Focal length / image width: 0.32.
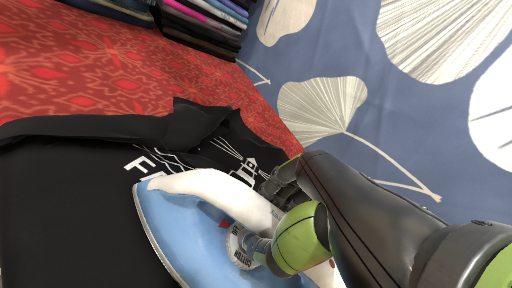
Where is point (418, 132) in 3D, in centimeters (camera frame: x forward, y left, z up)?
(44.2, -40.0, 2.8)

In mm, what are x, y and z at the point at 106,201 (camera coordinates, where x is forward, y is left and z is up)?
(198, 165, -64)

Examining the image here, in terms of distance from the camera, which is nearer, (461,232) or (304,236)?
(461,232)

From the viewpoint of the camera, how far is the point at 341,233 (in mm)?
72

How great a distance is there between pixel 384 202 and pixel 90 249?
0.786ft

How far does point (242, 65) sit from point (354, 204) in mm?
791

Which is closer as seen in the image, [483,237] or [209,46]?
[483,237]

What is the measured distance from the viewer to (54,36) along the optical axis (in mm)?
302

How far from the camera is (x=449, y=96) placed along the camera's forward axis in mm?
401

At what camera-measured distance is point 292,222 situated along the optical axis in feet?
0.315

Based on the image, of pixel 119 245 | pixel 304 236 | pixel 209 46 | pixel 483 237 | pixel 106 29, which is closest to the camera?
pixel 483 237

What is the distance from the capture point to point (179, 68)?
45.9 cm

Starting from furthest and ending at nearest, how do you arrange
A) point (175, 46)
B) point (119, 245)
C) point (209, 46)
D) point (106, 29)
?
point (209, 46) > point (175, 46) > point (106, 29) > point (119, 245)

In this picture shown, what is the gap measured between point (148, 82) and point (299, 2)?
0.545 metres

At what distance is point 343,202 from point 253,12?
83.5 centimetres

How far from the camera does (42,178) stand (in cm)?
18.0

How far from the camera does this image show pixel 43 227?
160mm

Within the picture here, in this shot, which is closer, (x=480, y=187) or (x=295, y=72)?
(x=480, y=187)

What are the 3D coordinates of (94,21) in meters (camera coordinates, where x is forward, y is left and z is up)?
(0.385, 0.347, 0.263)

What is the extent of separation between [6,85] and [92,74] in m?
0.097

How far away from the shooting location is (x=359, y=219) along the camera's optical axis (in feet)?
0.230

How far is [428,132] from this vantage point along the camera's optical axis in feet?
1.408

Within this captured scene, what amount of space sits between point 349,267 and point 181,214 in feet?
0.517
